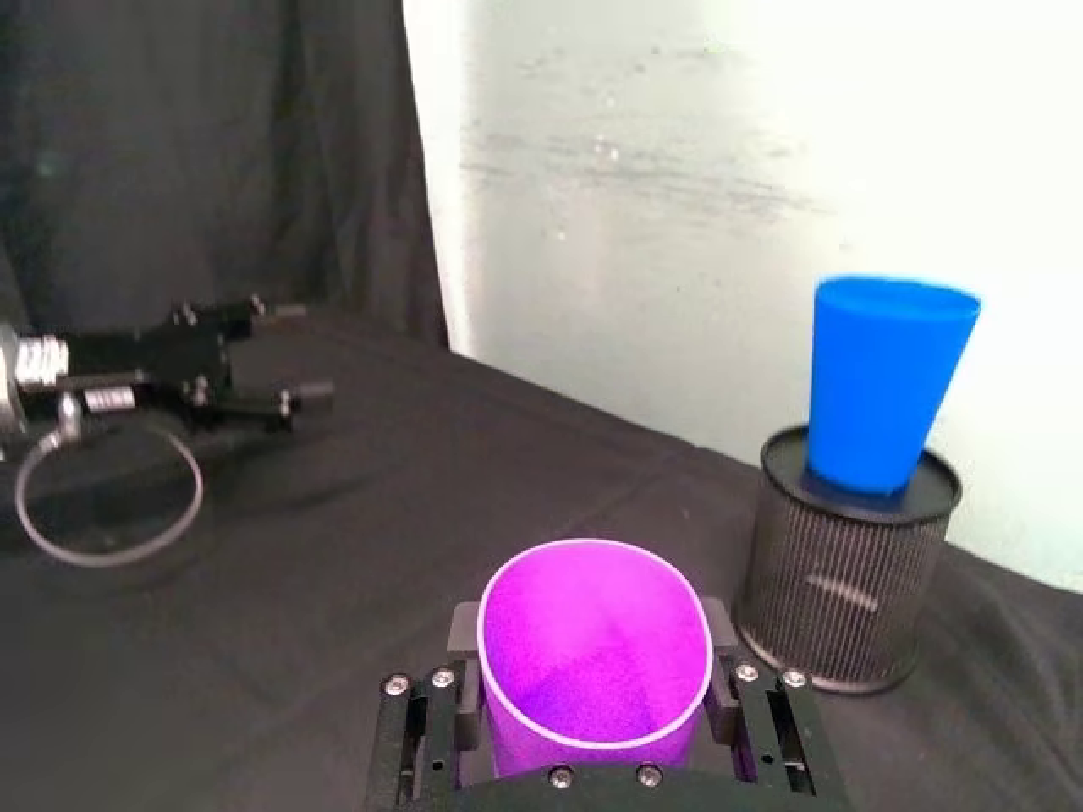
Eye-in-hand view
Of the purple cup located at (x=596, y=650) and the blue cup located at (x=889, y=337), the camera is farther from the blue cup.
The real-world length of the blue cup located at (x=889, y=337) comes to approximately 9 cm.
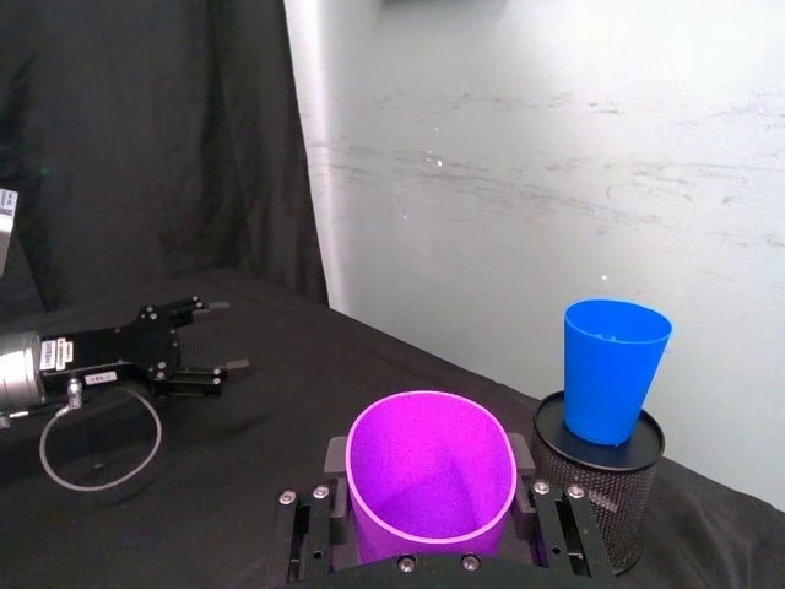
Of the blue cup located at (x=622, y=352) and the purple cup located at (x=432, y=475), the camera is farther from the blue cup.
